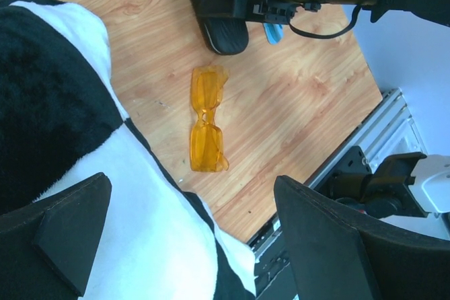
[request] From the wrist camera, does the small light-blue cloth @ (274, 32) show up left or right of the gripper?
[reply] right
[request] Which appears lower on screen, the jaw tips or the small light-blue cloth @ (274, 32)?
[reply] the jaw tips
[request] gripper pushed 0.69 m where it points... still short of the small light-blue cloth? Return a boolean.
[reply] false
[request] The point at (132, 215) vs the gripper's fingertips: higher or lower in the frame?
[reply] lower
